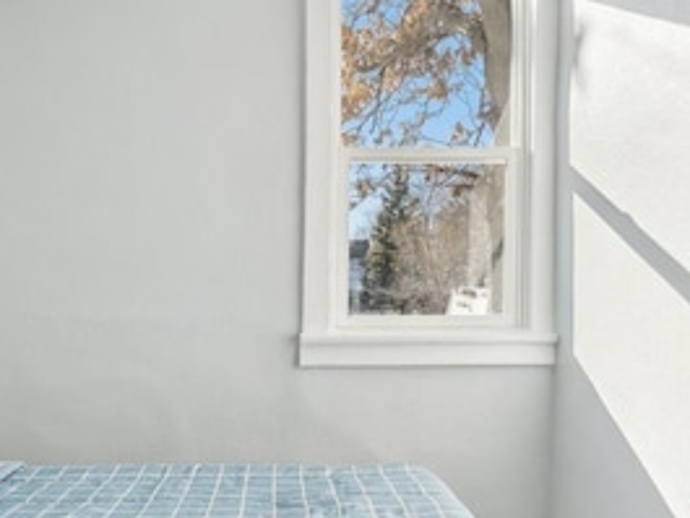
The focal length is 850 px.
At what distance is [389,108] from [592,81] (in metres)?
0.75

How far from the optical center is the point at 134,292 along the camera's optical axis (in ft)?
9.77

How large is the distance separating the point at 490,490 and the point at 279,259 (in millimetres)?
1122

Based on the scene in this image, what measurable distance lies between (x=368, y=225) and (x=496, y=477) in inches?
40.3

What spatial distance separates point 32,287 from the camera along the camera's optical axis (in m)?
2.96

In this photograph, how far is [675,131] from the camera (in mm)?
2151

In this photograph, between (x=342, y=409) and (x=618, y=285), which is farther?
(x=342, y=409)

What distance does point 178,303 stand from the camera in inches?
118

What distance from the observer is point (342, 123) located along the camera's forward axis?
3.16 meters

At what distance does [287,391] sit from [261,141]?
0.89m

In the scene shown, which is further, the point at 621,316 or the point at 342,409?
the point at 342,409

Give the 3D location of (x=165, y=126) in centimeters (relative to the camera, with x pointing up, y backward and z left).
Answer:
(46, -303, 63)

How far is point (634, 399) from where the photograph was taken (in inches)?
91.6

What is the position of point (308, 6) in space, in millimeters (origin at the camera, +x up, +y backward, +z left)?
(870, -3069, 130)

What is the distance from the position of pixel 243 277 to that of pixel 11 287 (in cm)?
81

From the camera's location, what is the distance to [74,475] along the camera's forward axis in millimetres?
2281

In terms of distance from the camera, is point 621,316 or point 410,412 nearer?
point 621,316

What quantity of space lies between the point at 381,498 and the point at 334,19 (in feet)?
5.87

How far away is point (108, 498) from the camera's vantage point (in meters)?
2.00

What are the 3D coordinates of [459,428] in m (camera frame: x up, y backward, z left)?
(-0.61, -3.01, -0.41)

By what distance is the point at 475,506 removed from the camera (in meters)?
3.00
